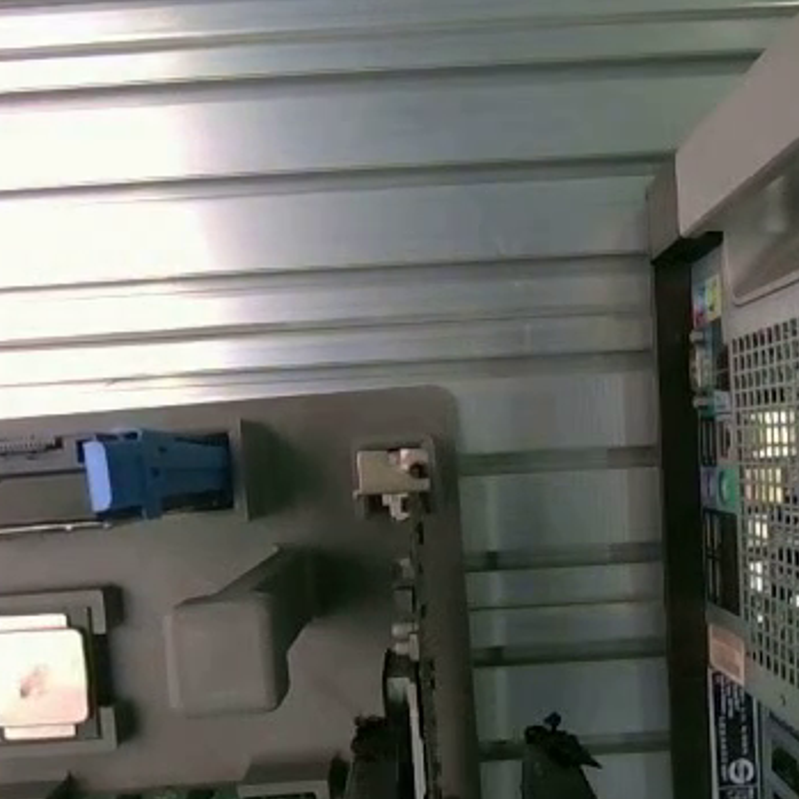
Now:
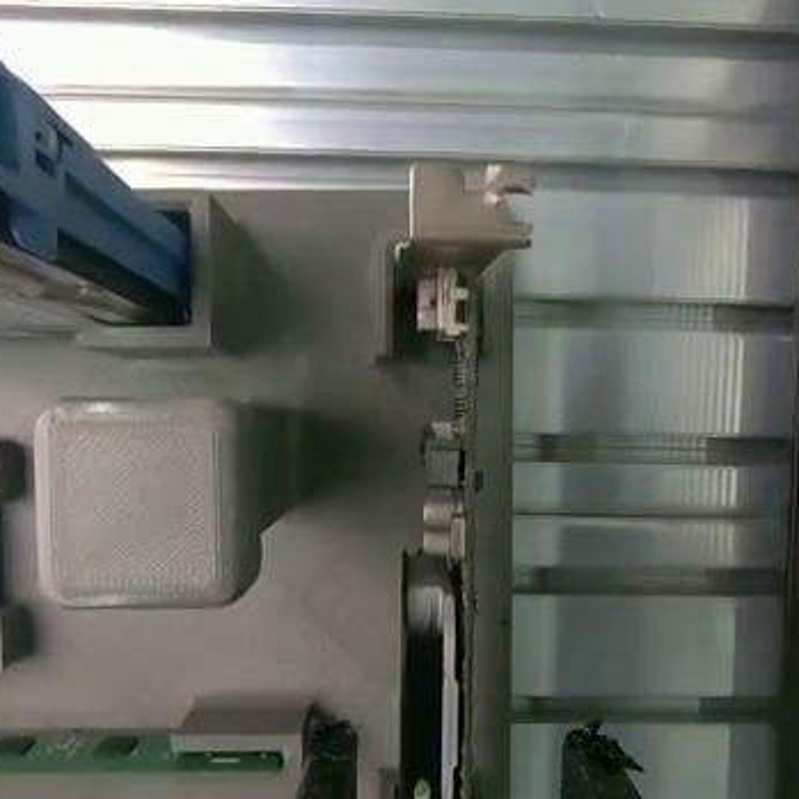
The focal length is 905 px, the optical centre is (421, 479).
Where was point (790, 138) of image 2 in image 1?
[645, 328]
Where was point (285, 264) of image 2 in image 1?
[294, 447]
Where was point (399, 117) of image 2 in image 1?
[367, 337]
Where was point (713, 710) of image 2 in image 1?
[626, 742]
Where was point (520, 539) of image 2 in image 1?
[475, 627]
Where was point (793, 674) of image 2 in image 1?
[679, 713]
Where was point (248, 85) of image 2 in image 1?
[260, 323]
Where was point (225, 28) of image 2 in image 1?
[241, 285]
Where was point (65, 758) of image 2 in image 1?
out of view
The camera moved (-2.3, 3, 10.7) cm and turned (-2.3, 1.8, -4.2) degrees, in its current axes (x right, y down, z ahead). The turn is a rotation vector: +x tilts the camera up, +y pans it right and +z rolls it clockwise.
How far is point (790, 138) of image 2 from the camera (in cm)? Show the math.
Same point in image 1: (645, 328)
Lens distortion: small
Corrected for the turn = (645, 328) rotated by (2.3, -1.8, 4.2) degrees = (628, 308)
Shift in y = 308 - 138 = 170 px
Pixels from centre = 308 - 479 = -171 px
Depth = (focal length * move down - pixels from centre * move ahead) / shift = (905 * 3 - (-171) * 10.7) / 170 = (2715 - (-1829.7)) / 170 = 4544.7 / 170 = 26.7 cm
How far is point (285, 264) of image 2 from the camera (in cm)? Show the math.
Same point in image 1: (294, 447)
Lens distortion: small
Corrected for the turn = (294, 447) rotated by (2.3, -1.8, 4.2) degrees = (269, 400)
Shift in y = 400 - 264 = 136 px
Pixels from centre = 400 - 479 = -79 px
Depth = (focal length * move down - pixels from centre * move ahead) / shift = (905 * 3 - (-79) * 10.7) / 136 = (2715 - (-845.3)) / 136 = 3560.3 / 136 = 26.2 cm
